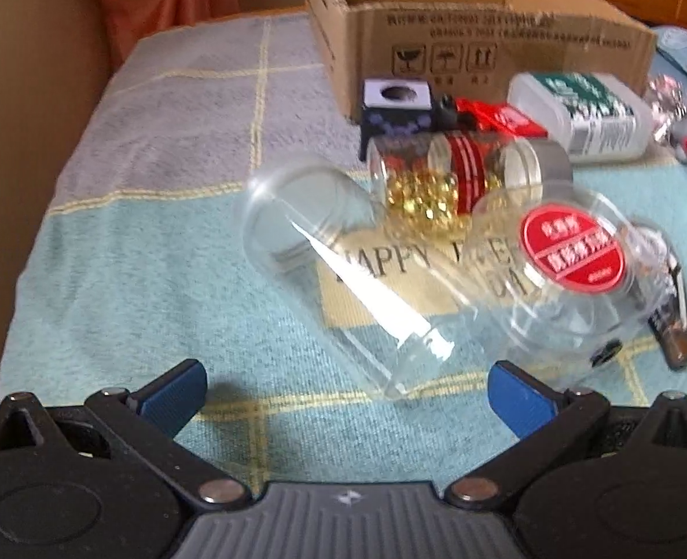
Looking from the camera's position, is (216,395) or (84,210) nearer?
(216,395)

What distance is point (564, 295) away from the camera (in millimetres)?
130

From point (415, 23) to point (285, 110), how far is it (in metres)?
0.107

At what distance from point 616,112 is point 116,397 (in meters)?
0.283

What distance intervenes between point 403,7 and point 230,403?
21.4 cm

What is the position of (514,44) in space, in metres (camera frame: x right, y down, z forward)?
(0.108, -0.147, 0.227)

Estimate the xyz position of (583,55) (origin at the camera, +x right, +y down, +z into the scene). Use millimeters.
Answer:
(167, -154, 237)

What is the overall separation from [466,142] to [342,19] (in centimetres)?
10.2

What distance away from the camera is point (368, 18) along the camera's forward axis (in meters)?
0.203

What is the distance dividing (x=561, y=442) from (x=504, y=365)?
6.0 cm

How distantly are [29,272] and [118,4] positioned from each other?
626 mm

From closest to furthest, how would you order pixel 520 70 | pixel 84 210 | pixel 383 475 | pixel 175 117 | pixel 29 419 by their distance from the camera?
pixel 29 419
pixel 383 475
pixel 84 210
pixel 520 70
pixel 175 117

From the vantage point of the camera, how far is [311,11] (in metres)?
0.341

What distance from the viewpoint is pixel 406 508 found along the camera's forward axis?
0.180ft

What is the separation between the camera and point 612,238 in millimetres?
145

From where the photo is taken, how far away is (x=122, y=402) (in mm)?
93

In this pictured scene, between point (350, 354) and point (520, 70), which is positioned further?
point (520, 70)

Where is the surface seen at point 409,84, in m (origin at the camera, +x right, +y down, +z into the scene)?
(0.033, -0.099, 0.202)

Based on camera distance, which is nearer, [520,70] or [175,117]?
[520,70]

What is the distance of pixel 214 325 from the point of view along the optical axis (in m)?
0.172

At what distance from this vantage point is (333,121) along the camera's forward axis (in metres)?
0.262

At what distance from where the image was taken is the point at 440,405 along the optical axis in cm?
14.9

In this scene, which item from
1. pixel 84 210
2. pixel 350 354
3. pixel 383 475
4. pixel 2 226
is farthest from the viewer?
pixel 2 226
